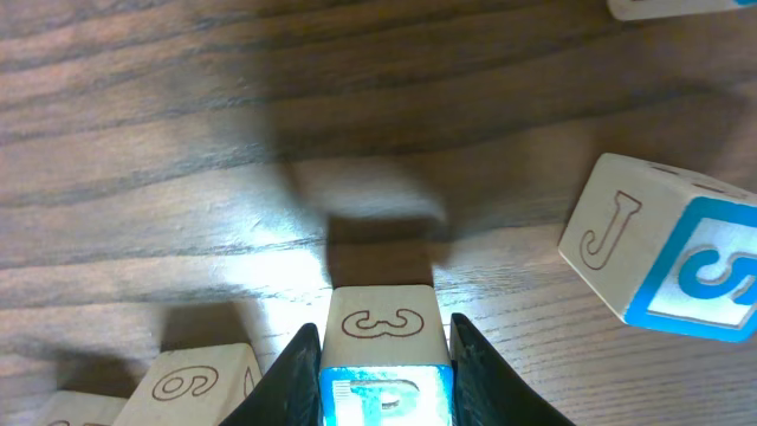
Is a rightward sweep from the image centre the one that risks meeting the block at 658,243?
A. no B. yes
B.
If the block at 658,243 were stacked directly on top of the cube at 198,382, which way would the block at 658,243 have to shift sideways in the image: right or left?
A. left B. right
A.
